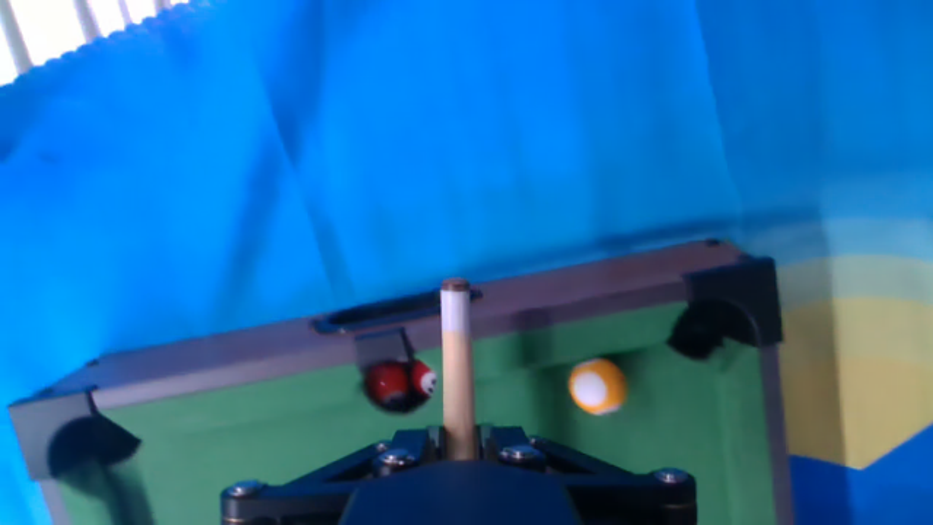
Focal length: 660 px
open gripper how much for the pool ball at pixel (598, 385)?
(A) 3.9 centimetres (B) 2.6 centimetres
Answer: (B)
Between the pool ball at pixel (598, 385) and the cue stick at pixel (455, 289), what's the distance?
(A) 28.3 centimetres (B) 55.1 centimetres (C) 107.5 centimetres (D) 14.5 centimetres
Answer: (D)
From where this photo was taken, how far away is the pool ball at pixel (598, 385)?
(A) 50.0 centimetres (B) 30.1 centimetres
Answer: (B)
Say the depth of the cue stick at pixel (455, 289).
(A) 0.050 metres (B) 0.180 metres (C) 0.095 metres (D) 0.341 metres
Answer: (B)
